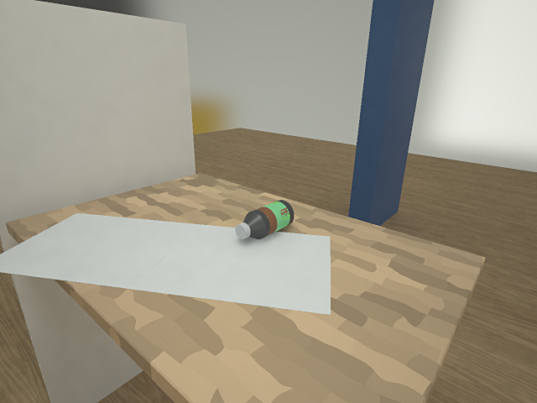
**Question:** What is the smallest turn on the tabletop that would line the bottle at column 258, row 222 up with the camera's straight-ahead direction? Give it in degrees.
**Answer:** 41

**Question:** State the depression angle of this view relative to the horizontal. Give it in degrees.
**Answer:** 21

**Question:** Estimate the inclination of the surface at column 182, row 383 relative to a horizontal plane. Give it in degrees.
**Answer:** 0

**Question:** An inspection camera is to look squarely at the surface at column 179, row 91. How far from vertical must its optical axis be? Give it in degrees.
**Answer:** 90

